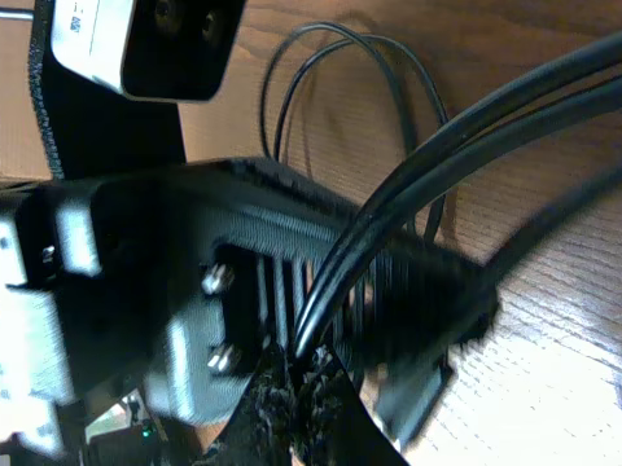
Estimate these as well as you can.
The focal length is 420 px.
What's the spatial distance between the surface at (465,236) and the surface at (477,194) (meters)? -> 0.019m
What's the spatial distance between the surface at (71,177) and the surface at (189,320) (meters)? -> 0.050m
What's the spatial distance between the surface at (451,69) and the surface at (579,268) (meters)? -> 0.101m
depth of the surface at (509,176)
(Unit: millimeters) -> Maybe 173mm.
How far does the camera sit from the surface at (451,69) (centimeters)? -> 19.4cm or so.
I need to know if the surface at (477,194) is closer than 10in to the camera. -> Yes
